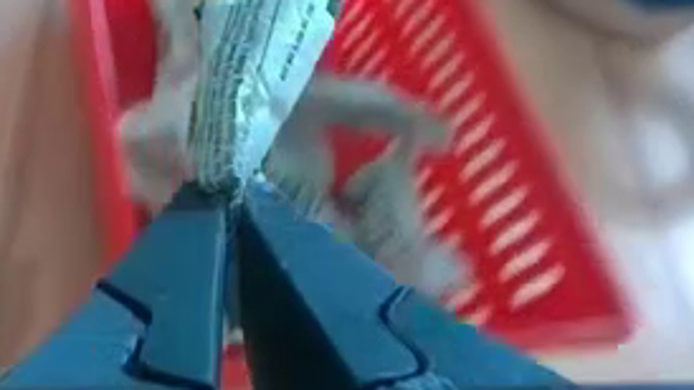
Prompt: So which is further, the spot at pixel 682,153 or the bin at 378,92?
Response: The spot at pixel 682,153

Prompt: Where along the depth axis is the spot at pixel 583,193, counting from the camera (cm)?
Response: Around 29.8 cm

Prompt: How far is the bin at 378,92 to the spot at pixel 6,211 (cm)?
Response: Around 10.5 cm

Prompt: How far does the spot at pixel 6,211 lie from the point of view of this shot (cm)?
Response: Around 20.2 cm

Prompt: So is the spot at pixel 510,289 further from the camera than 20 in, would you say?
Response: No

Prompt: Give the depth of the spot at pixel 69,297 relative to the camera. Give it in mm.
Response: Around 200 mm

